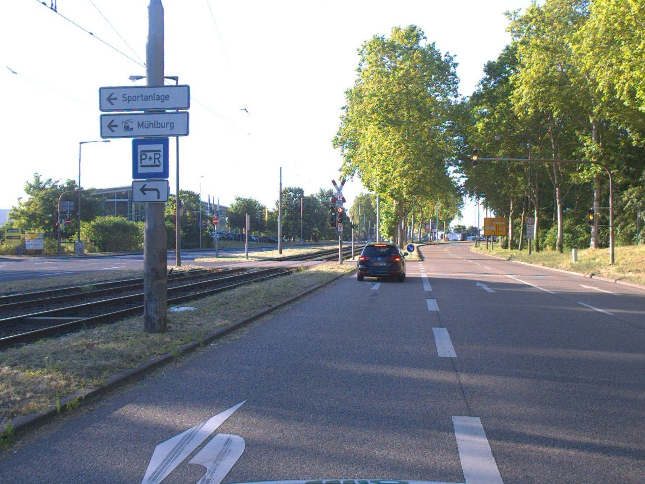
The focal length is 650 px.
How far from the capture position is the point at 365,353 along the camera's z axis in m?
9.01

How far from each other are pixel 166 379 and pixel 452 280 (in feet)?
63.8

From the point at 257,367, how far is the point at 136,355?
4.71ft

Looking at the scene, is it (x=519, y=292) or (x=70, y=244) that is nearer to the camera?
(x=519, y=292)

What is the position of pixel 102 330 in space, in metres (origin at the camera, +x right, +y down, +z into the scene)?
(-3.42, 1.32, 10.14)

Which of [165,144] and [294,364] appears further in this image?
[165,144]

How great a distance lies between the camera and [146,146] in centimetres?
1189

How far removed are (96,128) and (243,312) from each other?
445 cm

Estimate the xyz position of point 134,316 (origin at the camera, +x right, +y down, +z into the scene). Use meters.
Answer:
(-3.88, 1.45, 13.47)

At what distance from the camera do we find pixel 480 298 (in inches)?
699

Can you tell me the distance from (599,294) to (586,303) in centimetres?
311

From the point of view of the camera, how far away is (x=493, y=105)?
60.1 metres

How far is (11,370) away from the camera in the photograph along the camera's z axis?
676cm

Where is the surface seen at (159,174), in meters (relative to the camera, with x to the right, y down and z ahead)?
(-2.45, -0.96, 9.74)

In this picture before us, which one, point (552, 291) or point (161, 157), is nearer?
point (161, 157)

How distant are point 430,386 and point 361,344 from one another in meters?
2.83

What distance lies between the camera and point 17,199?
60919mm

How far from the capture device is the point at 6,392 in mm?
5810

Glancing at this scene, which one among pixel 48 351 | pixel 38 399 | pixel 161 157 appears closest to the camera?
pixel 38 399

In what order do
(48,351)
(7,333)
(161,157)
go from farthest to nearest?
1. (7,333)
2. (161,157)
3. (48,351)

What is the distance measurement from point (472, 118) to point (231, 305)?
6082cm

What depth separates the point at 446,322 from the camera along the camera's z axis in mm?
12452

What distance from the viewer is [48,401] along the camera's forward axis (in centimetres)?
564
